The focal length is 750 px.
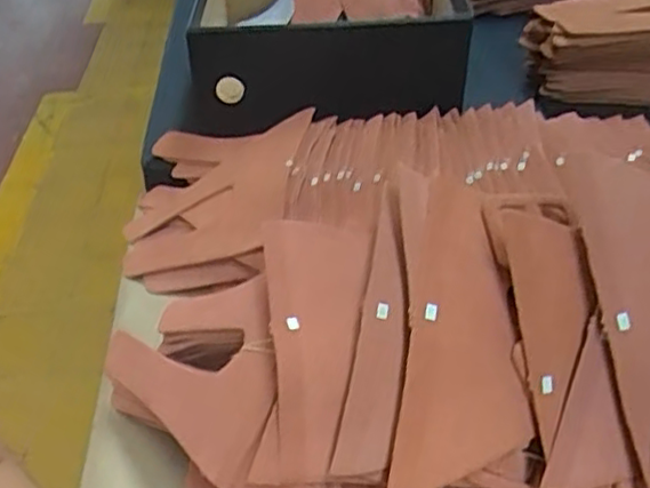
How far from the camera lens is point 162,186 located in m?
0.687

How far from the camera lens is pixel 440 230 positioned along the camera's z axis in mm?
390

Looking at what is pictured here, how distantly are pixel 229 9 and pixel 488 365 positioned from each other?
2.416ft

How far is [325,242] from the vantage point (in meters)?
0.427

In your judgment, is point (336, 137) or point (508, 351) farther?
point (336, 137)

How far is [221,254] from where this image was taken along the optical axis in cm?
59.2

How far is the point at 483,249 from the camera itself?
15.15 inches

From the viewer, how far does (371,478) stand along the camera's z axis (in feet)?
1.188

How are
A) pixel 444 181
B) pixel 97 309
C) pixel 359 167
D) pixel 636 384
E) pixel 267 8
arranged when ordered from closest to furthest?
pixel 636 384 → pixel 444 181 → pixel 359 167 → pixel 267 8 → pixel 97 309

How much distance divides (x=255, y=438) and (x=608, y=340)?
178mm

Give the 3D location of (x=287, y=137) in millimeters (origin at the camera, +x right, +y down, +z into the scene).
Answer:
(-34, -93, 660)

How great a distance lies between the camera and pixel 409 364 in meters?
0.361

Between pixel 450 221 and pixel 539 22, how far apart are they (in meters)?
0.436

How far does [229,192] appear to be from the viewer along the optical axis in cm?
62.1

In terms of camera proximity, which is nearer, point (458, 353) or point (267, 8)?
point (458, 353)

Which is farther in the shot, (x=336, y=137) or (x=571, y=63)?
(x=571, y=63)

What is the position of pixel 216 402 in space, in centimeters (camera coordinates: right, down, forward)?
(-6.2, 9.1, 42.3)

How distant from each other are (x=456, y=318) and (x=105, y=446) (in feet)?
0.855

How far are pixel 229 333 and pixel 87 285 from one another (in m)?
1.421

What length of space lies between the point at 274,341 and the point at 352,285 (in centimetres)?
5.1

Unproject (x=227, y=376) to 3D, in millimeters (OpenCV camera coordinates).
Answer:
(-56, 77, 428)

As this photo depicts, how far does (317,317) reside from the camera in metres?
0.391

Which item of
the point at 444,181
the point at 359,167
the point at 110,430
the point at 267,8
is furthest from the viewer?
the point at 267,8
